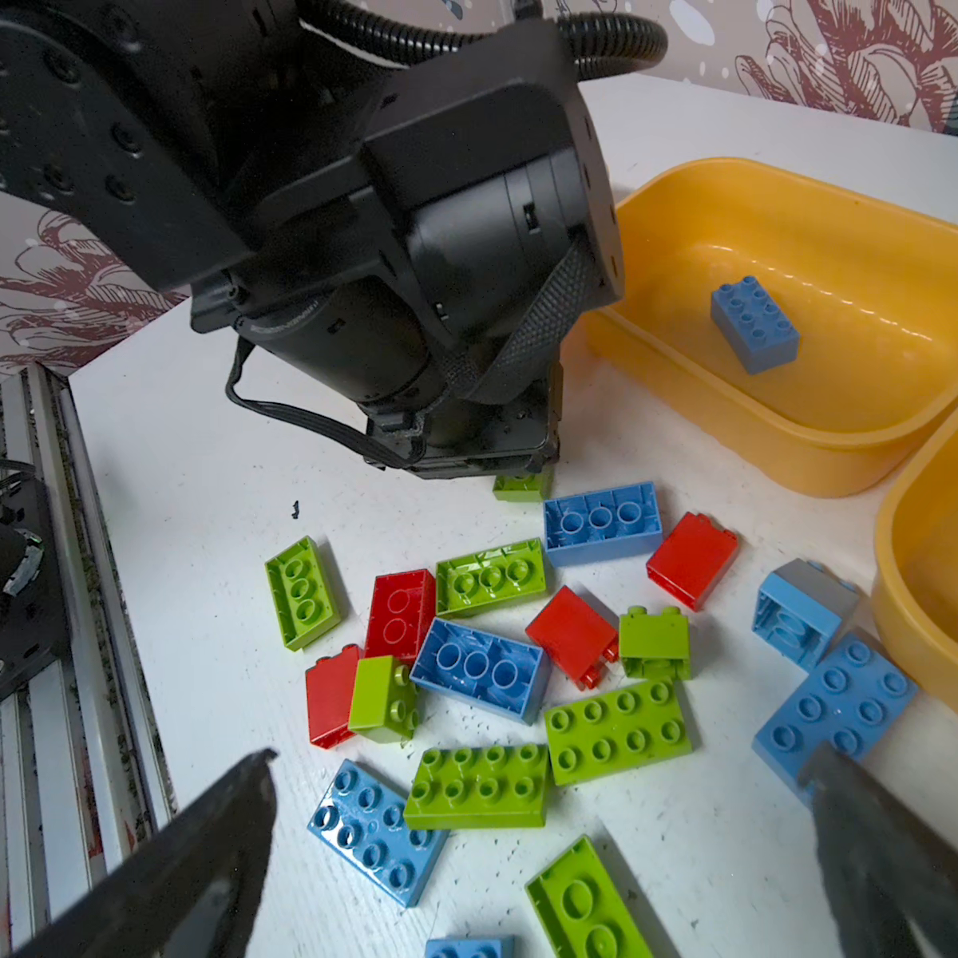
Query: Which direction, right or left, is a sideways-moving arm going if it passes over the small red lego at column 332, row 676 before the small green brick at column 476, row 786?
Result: right
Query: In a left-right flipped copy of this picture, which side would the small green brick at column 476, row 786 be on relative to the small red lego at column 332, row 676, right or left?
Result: left
